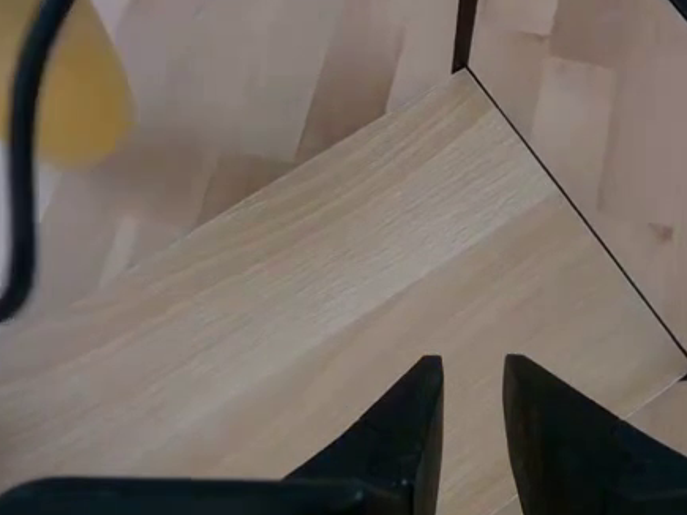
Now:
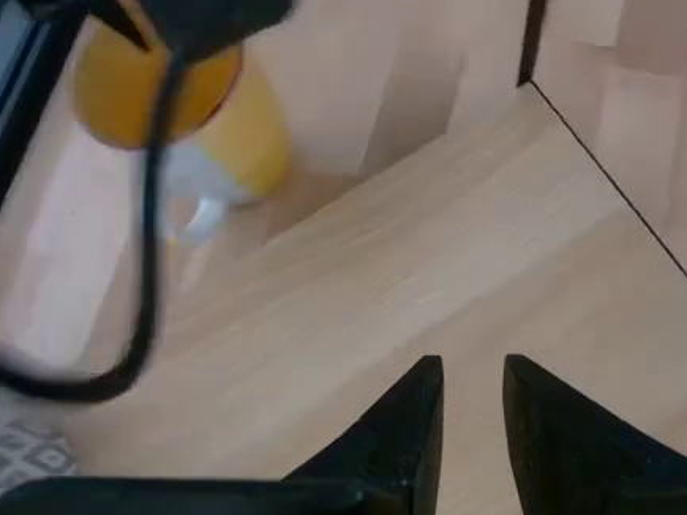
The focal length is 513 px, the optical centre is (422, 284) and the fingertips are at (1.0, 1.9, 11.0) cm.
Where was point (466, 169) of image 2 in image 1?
[402, 154]
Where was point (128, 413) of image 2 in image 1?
[40, 411]
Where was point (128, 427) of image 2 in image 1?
[39, 426]
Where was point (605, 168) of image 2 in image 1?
[539, 156]
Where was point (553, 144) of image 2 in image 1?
[489, 131]
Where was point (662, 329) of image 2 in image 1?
[592, 312]
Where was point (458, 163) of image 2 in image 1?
[395, 147]
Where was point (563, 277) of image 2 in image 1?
[497, 262]
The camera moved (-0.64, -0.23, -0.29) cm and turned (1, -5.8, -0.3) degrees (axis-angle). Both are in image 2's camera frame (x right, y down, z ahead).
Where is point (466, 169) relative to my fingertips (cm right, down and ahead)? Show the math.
In image 1: (402, 154)
Lens distortion: small
Corrected for the turn = (402, 154) rotated by (-1, 5.8, 0.3) degrees = (455, 163)
Shift in x = 455 − 466 = -11 px
Pixels from centre = 455 − 422 = 33 px
Depth = (focal length × move right − pixels from centre × move ahead) ÷ shift = (513 × (-0.64) − 33 × (-0.29)) ÷ (-11) = (-328.32 − (-9.57)) ÷ (-11) = -318.75 ÷ (-11) = 29.0 cm
Right of the camera = (x − centre x) × depth ÷ focal length = (466 − 422) × 29.0 ÷ 513 = 2.5 cm
Down from the camera = (y − centre y) × depth ÷ focal length = (169 − 284) × 29.0 ÷ 513 = -6.5 cm
Offset = (right, down, depth) − fingertips = (2.5, -6.5, 29.0) − (1.0, 1.9, 11.0) = (1.5, -8.4, 18.0) cm
Between the fingers? no
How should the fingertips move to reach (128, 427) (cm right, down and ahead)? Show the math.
In image 1: (39, 426)
Lens distortion: small
Corrected for the turn = (39, 426) rotated by (-1, 5.8, 0.3) degrees = (112, 424)
Shift in x = 112 − 128 = -16 px
Pixels from centre = 112 − 422 = -310 px
Depth = (focal length × move right − pixels from centre × move ahead) ÷ shift = (513 × (-0.64) − (-310) × (-0.29)) ÷ (-16) = (-328.32 − 89.9) ÷ (-16) = -418.22 ÷ (-16) = 26.1 cm
Right of the camera = (x − centre x) × depth ÷ focal length = (128 − 422) × 26.1 ÷ 513 = -15.0 cm
Down from the camera = (y − centre y) × depth ÷ focal length = (427 − 284) × 26.1 ÷ 513 = 7.3 cm
Offset = (right, down, depth) − fingertips = (-15.0, 7.3, 26.1) − (1.0, 1.9, 11.0) = (-16.0, 5.4, 15.1) cm
Between the fingers? no
